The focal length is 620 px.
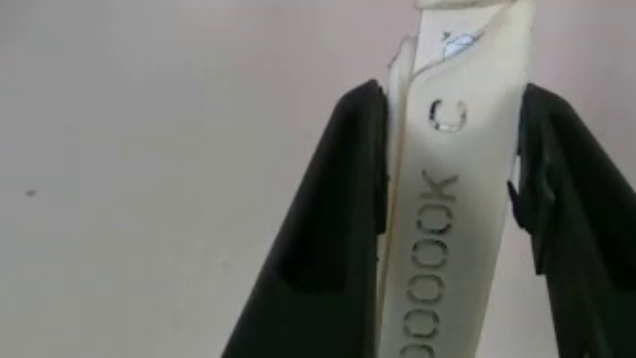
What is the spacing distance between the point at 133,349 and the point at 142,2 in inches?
5.25

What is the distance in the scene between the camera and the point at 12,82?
0.876ft

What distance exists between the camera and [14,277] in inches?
10.02

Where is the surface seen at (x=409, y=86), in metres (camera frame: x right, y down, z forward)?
(0.016, -0.017, 0.109)

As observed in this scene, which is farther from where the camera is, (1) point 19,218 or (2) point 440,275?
(1) point 19,218

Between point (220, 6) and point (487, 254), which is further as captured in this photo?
point (220, 6)

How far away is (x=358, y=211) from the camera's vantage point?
0.089m

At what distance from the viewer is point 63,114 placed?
0.260 metres

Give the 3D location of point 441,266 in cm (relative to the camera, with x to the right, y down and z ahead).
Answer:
(2.4, 1.7, 11.9)

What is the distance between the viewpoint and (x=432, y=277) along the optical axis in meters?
0.120

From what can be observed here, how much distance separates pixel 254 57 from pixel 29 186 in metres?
0.099

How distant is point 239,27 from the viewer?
0.814 feet

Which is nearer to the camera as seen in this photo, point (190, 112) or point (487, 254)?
point (487, 254)

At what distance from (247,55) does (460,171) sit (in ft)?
0.497

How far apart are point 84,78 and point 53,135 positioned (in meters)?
0.025

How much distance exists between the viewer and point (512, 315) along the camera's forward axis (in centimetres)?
21.2

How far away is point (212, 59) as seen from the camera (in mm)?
249
